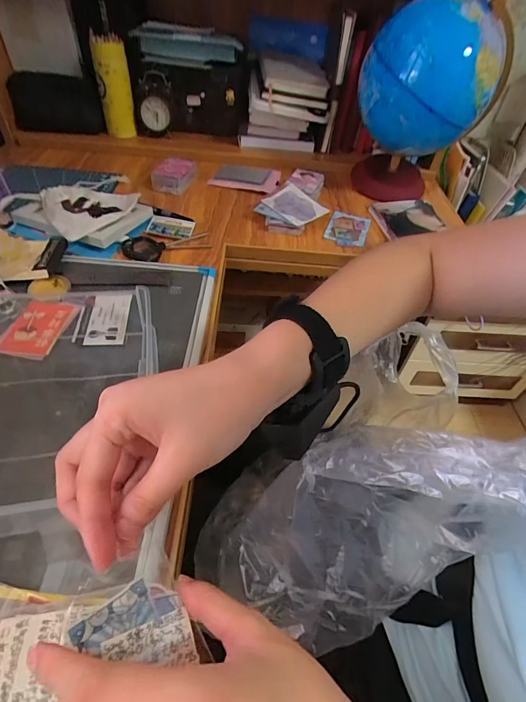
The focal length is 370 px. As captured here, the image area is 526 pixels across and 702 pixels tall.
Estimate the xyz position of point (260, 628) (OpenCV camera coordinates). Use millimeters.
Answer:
(-1, 128, 169)

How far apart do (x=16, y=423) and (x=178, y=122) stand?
2.562 feet

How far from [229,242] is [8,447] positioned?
0.407m

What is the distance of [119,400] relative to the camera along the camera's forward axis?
0.177 metres

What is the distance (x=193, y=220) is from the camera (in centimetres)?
61.1

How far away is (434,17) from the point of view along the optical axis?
55.8cm

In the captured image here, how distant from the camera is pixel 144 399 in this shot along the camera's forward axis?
17.6 cm

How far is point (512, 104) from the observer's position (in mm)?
943

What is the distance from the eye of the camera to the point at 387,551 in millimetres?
263

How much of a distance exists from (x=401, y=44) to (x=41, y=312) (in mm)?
657

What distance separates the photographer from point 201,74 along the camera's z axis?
0.763 metres

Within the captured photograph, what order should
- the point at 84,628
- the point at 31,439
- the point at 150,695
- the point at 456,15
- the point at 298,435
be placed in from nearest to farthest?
the point at 150,695 < the point at 84,628 < the point at 298,435 < the point at 31,439 < the point at 456,15

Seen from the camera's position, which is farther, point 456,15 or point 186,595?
point 456,15

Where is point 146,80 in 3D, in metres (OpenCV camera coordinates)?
(-0.239, -0.552, 0.751)

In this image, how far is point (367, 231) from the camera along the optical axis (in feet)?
2.142

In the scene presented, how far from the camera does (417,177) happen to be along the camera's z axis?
2.635 ft

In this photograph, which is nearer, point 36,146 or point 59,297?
point 59,297

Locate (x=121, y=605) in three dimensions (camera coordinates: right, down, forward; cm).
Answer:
(-6.4, 11.4, 16.5)

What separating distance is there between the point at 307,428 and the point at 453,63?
26.47 inches

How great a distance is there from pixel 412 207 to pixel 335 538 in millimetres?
638

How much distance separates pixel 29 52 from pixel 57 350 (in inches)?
29.89

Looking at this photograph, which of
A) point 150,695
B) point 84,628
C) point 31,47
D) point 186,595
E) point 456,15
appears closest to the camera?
point 150,695
